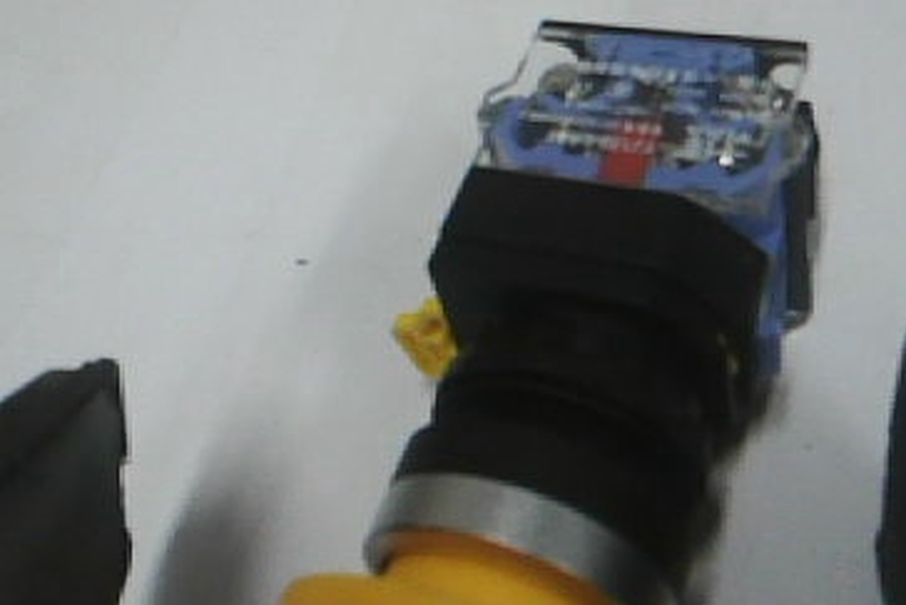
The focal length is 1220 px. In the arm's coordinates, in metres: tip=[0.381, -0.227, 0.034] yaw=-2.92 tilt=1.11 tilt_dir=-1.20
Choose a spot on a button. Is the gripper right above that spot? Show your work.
Button: at (573, 439)
Where the gripper would land: (494, 513)
Offset right in the picture ≈ 0.010 m
Offset up in the picture ≈ 0.000 m
Picture right, in the arm's axes = (cos(yaw), sin(yaw)) = (cos(-2.92), sin(-2.92)) = (-0.976, -0.220)
Picture up, in the arm's axes = (-sin(yaw), cos(yaw)) = (0.220, -0.976)
Move = offset right * picture right + offset up * picture up = 0.010 * (-0.976, -0.220) + 0.000 * (0.220, -0.976) = (-0.010, -0.002) m
Goal = tip + move = (0.381, -0.227) + (-0.010, -0.002) = (0.371, -0.229) m
Distance to move = sqrt((-0.010)^2 + (-0.002)^2) = 0.010 m
Lined up (within 0.02 m)? 0.010 < 0.02, so yes
